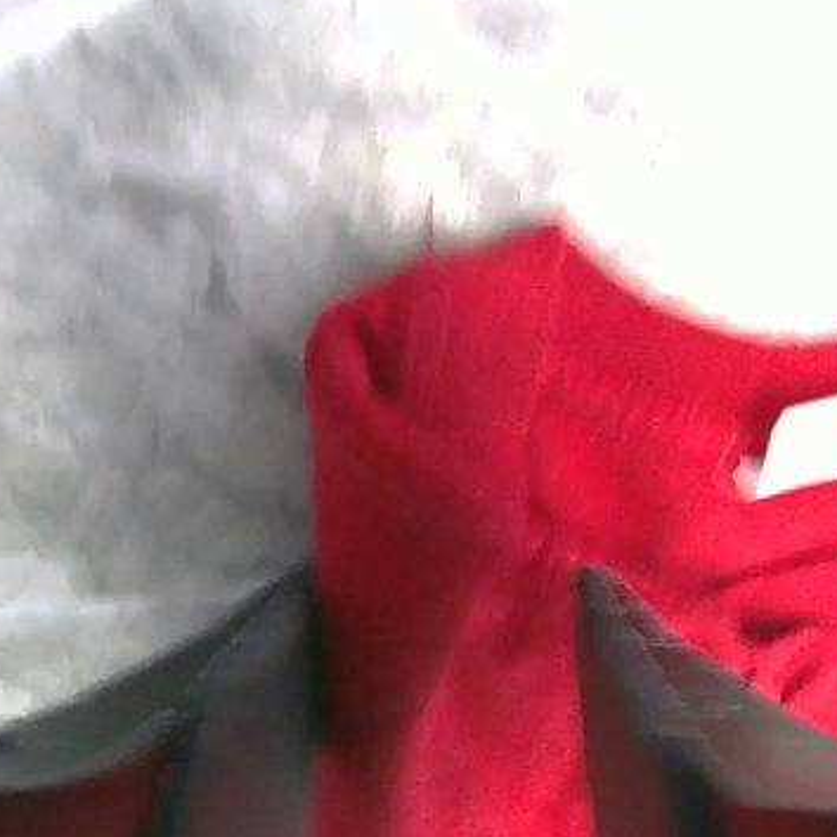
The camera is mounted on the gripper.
In the camera's view, which way, left or right, should the white neck tag @ <826, 436> be pushed to move it away from the gripper?
right

Nudging the white neck tag @ <826, 436> so it sits nearer the image's vertical centre line means moving it which way, left or right?
left

